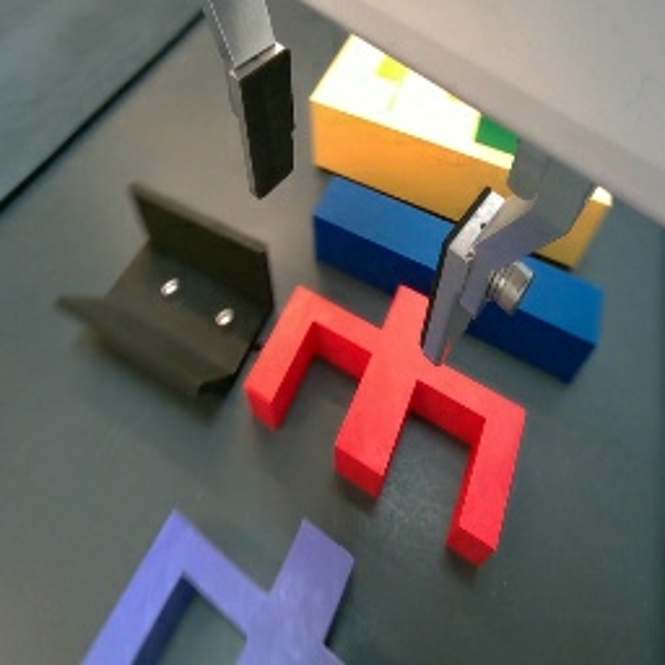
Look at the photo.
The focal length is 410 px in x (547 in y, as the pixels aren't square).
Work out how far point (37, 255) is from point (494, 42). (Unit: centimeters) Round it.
39
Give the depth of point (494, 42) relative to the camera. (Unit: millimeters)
60
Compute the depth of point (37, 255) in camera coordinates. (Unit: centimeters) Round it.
34
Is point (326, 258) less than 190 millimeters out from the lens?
No.
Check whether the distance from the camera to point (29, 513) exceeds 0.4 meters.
No.
